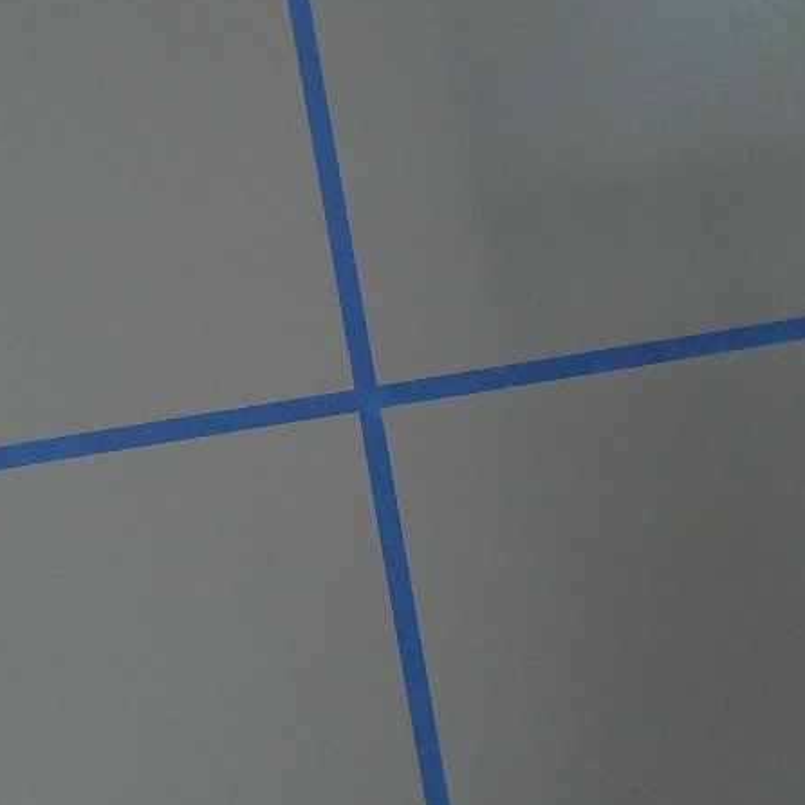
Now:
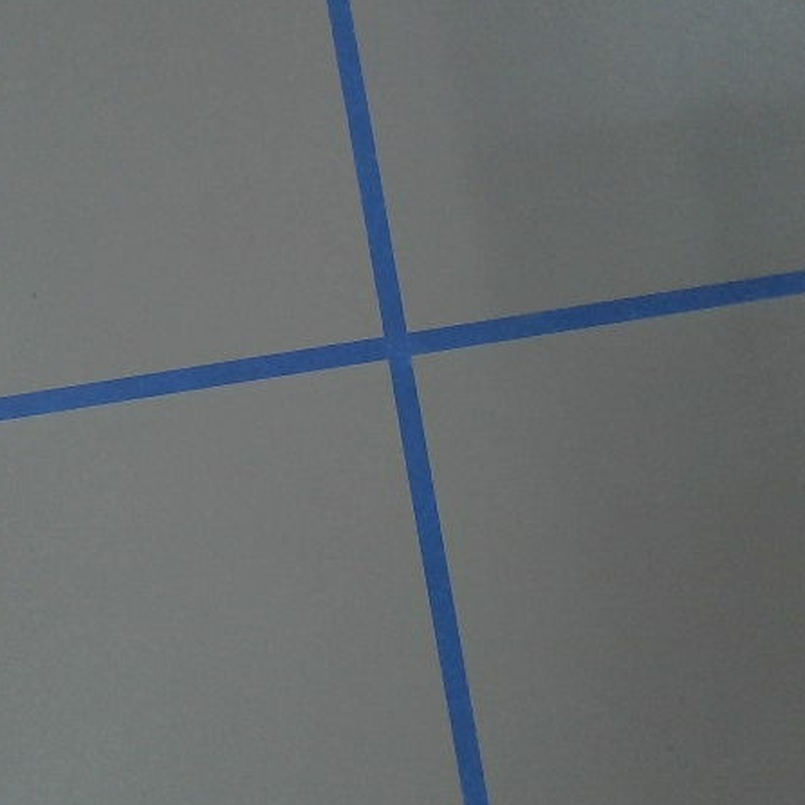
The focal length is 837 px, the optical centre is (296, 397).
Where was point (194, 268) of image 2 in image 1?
[168, 322]
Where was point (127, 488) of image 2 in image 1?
[102, 539]
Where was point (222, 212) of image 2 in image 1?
[196, 267]
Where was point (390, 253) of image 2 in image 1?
[360, 308]
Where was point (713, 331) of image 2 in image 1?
[675, 383]
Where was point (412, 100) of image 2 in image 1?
[381, 157]
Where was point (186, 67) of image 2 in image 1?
[160, 125]
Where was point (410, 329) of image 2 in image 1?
[380, 382]
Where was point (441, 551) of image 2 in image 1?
[411, 600]
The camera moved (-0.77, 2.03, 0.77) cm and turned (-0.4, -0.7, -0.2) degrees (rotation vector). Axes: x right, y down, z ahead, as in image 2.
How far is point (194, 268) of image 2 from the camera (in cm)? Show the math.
In image 1: (168, 322)
Lens distortion: small
With the camera's turn undone = (168, 322) rotated by (0.4, 0.7, 0.2) degrees = (179, 316)
Shift in y = 316 - 268 = 48 px
Pixels from centre = 316 - 397 = -81 px
Depth = (focal length · move down - pixels from centre · move ahead) / shift = (837 · 2.03 - (-81) · 0.77) / 48 = (1699.11 - (-62.37)) / 48 = 1761.48 / 48 = 36.7 cm
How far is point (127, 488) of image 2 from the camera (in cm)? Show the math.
In image 1: (102, 539)
Lens distortion: small
With the camera's turn undone = (102, 539) rotated by (0.4, 0.7, 0.2) degrees = (112, 532)
Shift in y = 532 - 488 = 44 px
Pixels from centre = 532 - 397 = 135 px
Depth = (focal length · move down - pixels from centre · move ahead) / shift = (837 · 2.03 - 135 · 0.77) / 44 = (1699.11 - 103.95) / 44 = 1595.16 / 44 = 36.3 cm
